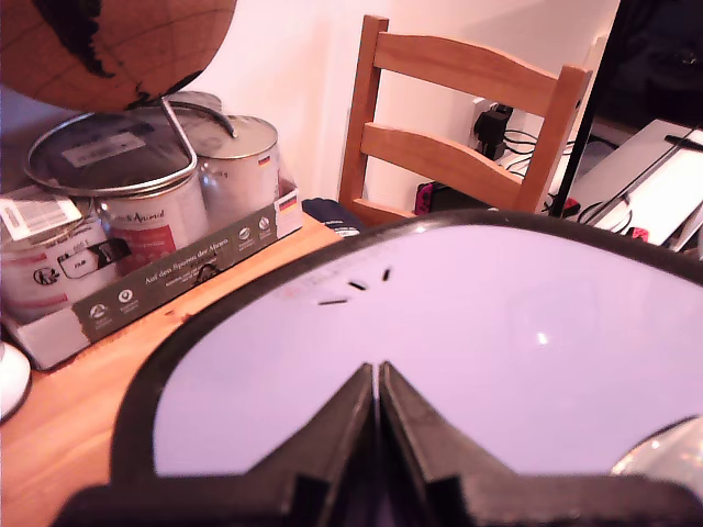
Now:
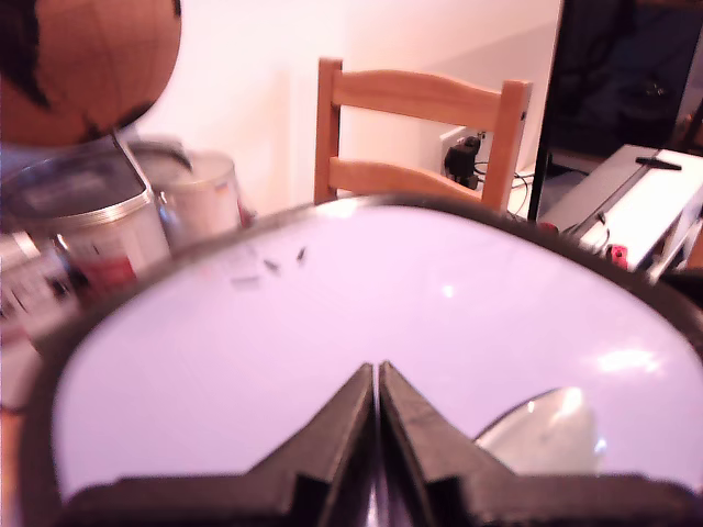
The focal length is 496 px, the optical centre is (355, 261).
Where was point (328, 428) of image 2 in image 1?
on the gripper
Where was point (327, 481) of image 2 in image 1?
on the gripper
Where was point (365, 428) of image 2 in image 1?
on the gripper
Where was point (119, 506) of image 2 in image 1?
on the gripper
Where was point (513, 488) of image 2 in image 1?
on the gripper
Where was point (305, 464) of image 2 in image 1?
on the gripper
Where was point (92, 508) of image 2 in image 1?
on the gripper
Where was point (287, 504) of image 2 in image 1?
on the gripper
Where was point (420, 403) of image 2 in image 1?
on the gripper
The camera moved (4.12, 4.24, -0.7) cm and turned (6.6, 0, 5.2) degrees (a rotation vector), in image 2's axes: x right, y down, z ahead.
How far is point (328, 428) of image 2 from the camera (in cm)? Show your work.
In image 1: it moves with the camera, so can't triangulate
Estimated depth ≈ 9.5 cm
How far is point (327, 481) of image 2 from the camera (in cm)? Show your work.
In image 1: it moves with the camera, so can't triangulate
Estimated depth ≈ 7.6 cm
